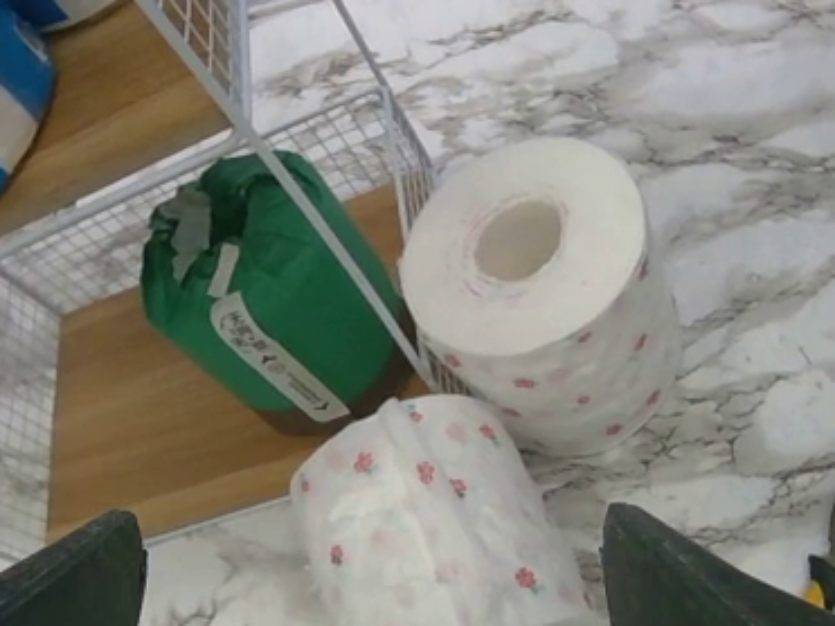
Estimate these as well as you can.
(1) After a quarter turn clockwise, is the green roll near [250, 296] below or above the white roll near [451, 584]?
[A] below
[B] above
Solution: B
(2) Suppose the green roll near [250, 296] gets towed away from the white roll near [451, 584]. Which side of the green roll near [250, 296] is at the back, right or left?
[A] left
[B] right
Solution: B
